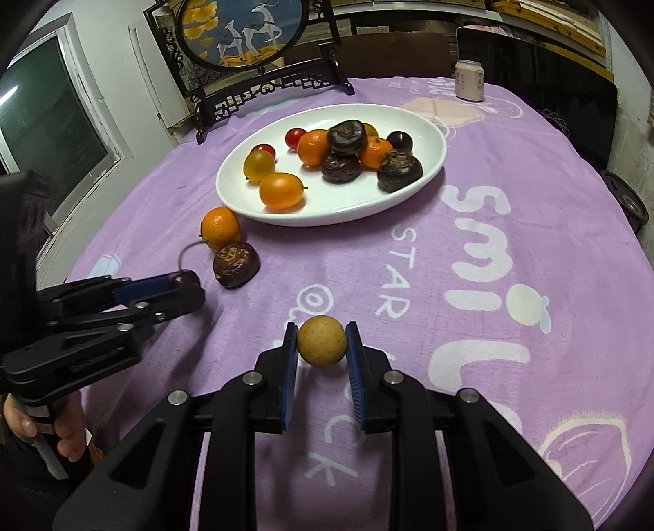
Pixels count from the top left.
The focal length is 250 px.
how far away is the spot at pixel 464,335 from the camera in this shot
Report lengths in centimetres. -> Around 13.3 cm.
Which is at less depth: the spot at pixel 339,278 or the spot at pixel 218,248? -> The spot at pixel 339,278.
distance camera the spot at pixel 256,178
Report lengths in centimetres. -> Around 25.9 cm.
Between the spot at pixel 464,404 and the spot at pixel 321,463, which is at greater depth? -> The spot at pixel 321,463.
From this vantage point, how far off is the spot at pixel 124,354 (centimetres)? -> Around 8.1 cm.
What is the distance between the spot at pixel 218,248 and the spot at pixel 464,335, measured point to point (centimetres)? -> Around 20.2 cm.
